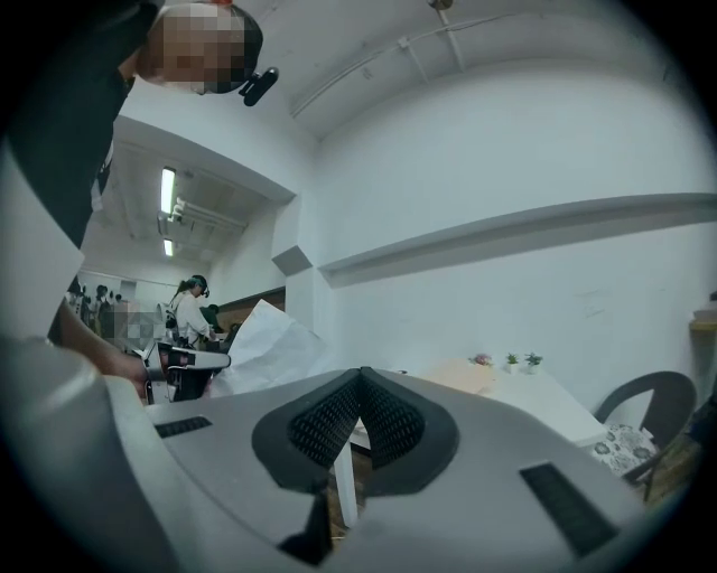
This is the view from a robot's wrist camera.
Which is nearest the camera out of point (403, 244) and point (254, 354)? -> Point (254, 354)
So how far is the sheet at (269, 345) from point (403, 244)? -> 87.1 centimeters
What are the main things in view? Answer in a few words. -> Gripper jaws, people, white paper, table, small potted plants, chair
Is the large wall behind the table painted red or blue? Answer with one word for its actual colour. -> White
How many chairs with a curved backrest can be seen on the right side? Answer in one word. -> One
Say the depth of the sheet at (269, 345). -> 28.8 centimeters
